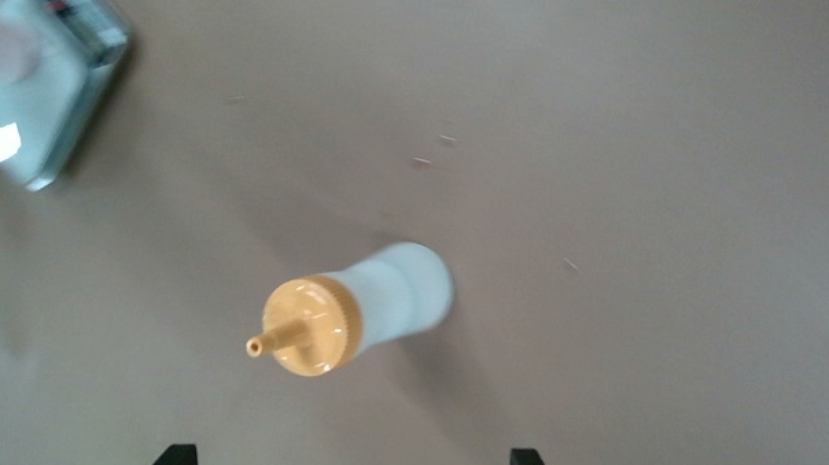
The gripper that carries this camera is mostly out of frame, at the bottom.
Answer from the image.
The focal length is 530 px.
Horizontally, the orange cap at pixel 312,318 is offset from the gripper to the left.
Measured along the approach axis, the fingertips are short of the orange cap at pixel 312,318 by 4 inches.
